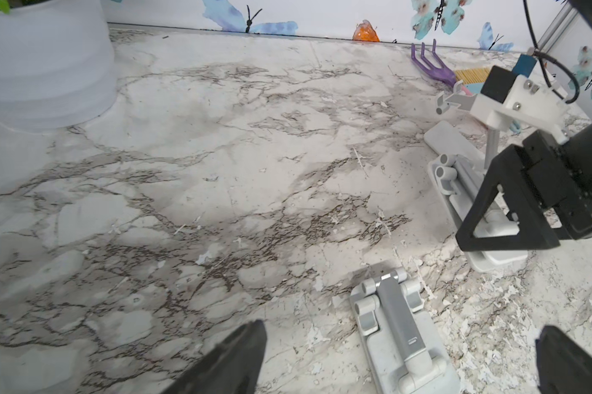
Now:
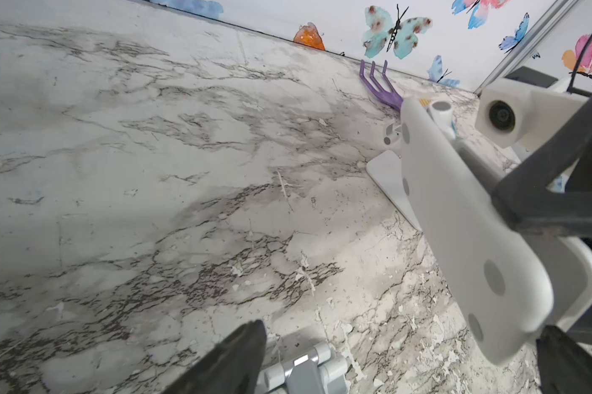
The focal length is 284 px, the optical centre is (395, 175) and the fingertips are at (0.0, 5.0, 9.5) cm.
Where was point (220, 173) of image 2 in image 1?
[314, 153]
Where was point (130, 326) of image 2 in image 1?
[276, 253]
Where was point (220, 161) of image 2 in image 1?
[313, 144]
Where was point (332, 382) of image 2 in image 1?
[409, 295]
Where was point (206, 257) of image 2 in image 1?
[313, 211]
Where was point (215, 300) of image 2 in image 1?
[323, 239]
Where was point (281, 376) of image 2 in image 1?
[373, 286]
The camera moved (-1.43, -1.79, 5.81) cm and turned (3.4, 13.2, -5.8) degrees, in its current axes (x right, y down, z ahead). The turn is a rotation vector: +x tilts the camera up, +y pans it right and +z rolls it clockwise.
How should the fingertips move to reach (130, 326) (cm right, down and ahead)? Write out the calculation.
Match in image 1: (276, 253)
Lens distortion: small
Without the rotation = (276, 253) rotated by (-3.4, -13.2, 5.8) degrees = (176, 266)
Parallax in y = 266 − 326 = -60 px
Pixels from centre = 266 − 175 = 91 px
Depth = (focal length × move down − pixels from centre × move ahead) / parallax = (284 × (-1.79) − 91 × 5.81) / (-60) = (-508.36 − 528.71) / (-60) = -1037.07 / (-60) = 17.3 cm
Right of the camera ≈ -16.3 cm
Down from the camera ≈ 8.6 cm
From the fingertips = (right, down, depth) − fingertips = (-16.3, 8.6, 17.3) − (0.0, 5.0, 9.5) = (-16.3, 3.6, 7.8) cm
Between the fingers? no
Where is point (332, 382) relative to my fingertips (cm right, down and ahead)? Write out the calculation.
Match in image 1: (409, 295)
Lens distortion: small
Without the rotation = (409, 295) rotated by (-3.4, -13.2, 5.8) degrees = (329, 316)
Parallax in y = 316 − 382 = -66 px
Pixels from centre = 316 − 175 = 141 px
Depth = (focal length × move down − pixels from centre × move ahead) / parallax = (284 × (-1.79) − 141 × 5.81) / (-66) = (-508.36 − 819.21) / (-66) = -1327.57 / (-66) = 20.1 cm
Right of the camera ≈ -4.6 cm
Down from the camera ≈ 13.7 cm
From the fingertips = (right, down, depth) − fingertips = (-4.6, 13.7, 20.1) − (0.0, 5.0, 9.5) = (-4.6, 8.7, 10.6) cm
Between the fingers? no
